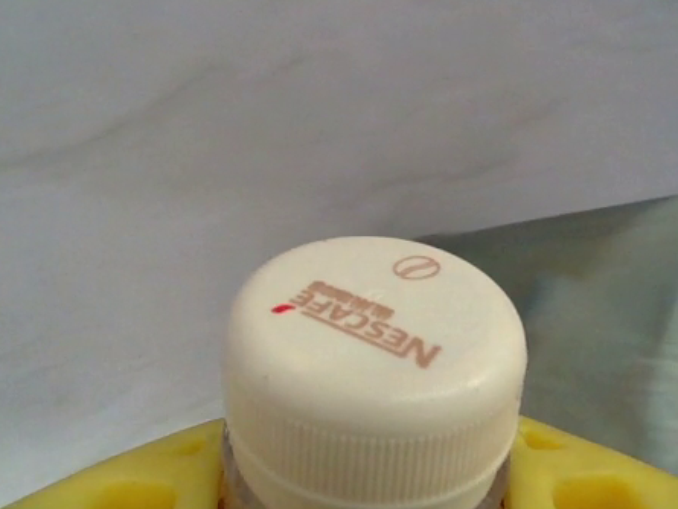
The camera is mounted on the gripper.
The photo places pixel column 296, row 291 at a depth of 6.1 centimetres.
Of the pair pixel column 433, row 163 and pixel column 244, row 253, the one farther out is pixel column 433, row 163.
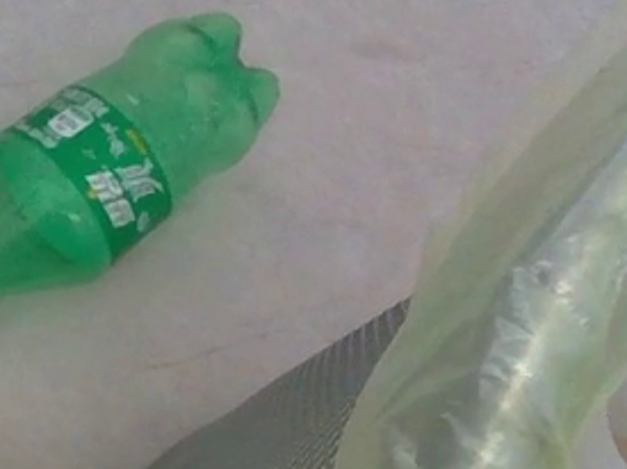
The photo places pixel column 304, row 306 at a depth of 38.2 centimetres.
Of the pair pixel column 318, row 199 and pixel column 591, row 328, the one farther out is pixel column 318, row 199.
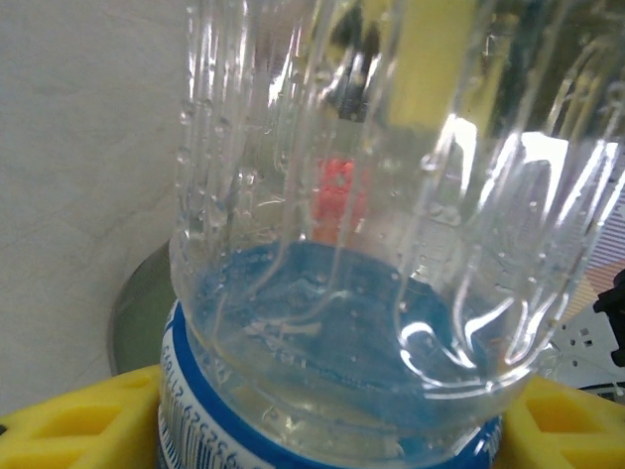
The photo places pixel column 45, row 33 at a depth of 41.8 centimetres.
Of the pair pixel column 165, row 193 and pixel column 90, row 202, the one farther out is pixel column 165, row 193.
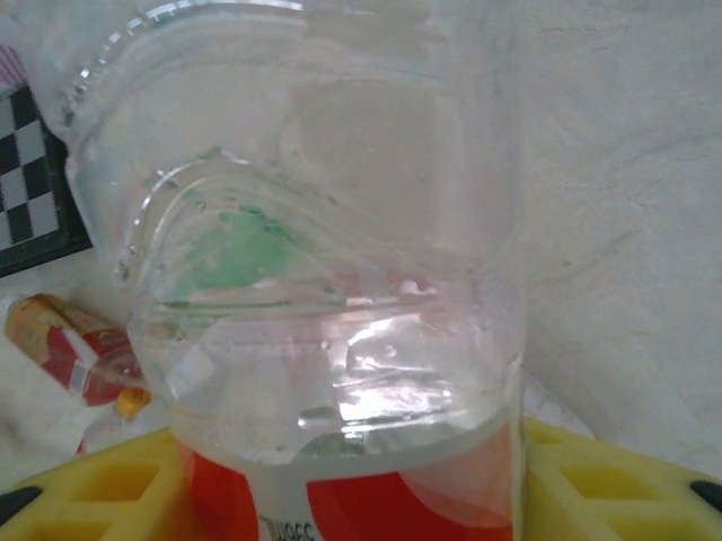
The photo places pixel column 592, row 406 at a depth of 31.4 centimetres.
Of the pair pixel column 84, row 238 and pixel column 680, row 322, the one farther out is pixel column 84, row 238.
